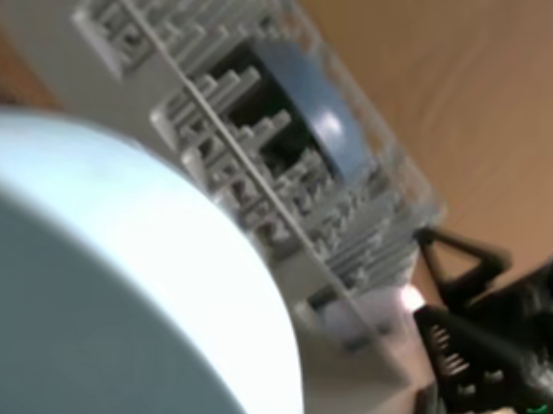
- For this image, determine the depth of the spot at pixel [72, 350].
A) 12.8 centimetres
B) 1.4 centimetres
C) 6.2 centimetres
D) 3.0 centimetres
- A
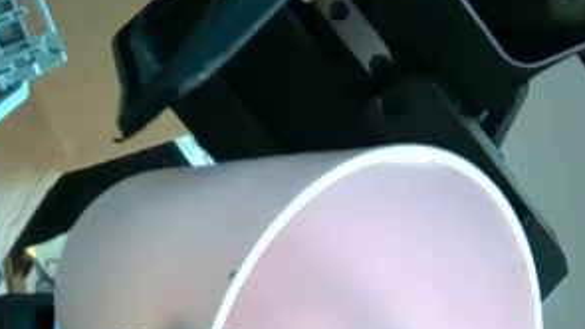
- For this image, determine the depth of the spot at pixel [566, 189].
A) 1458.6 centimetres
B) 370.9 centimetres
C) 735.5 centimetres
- B
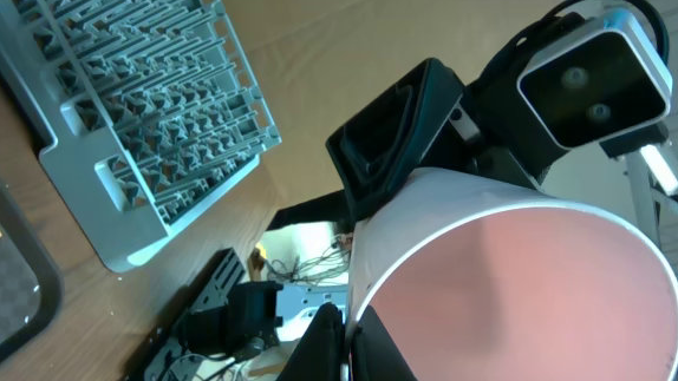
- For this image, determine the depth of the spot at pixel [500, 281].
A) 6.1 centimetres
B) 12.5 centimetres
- B
